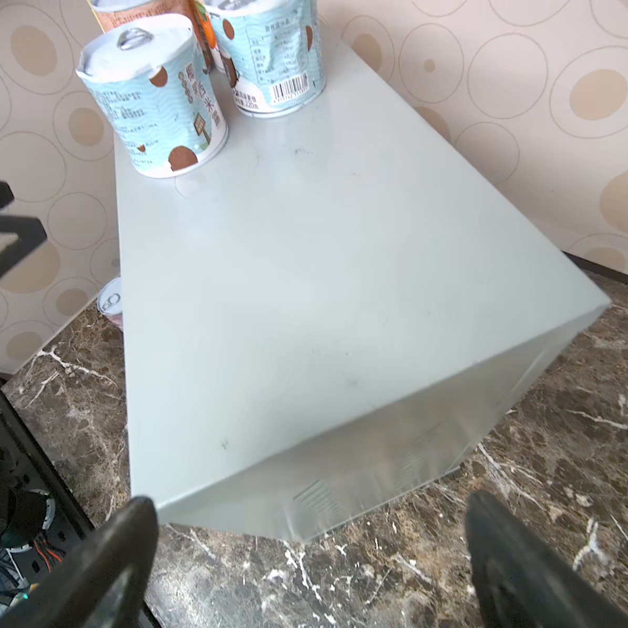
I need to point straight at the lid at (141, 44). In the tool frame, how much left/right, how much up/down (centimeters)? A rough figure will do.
Left: 10 centimeters, up: 13 centimeters.
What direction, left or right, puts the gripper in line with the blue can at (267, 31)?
Left.
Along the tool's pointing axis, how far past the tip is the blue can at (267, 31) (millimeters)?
209 millimeters.
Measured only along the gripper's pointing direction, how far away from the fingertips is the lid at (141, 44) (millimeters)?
205 millimeters.
